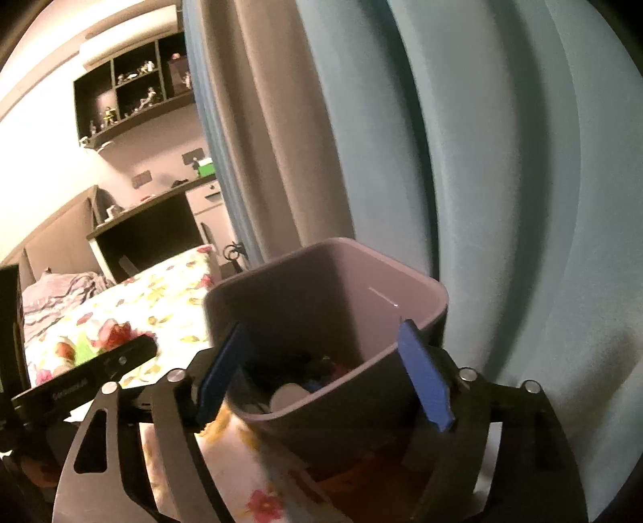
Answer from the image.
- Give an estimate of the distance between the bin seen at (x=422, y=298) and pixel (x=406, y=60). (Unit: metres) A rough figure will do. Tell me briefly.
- The real-world distance between the bin seen at (x=422, y=298) and pixel (x=406, y=60) is approximately 0.25 m.
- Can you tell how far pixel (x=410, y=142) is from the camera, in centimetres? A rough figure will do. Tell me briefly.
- Along the camera's viewing axis, pixel (x=410, y=142) is 20 cm out.
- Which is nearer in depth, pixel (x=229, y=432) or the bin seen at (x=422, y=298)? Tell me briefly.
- Out of pixel (x=229, y=432) and the bin seen at (x=422, y=298), closest to the camera is pixel (x=229, y=432).
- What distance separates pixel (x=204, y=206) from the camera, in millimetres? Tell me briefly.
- Pixel (x=204, y=206) lies at roughly 1317 mm from the camera.
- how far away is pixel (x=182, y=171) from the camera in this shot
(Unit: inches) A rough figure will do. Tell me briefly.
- In this image, the depth of pixel (x=182, y=171) is roughly 65 in.
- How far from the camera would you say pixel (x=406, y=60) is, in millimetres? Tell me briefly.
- Pixel (x=406, y=60) sits 161 mm from the camera.
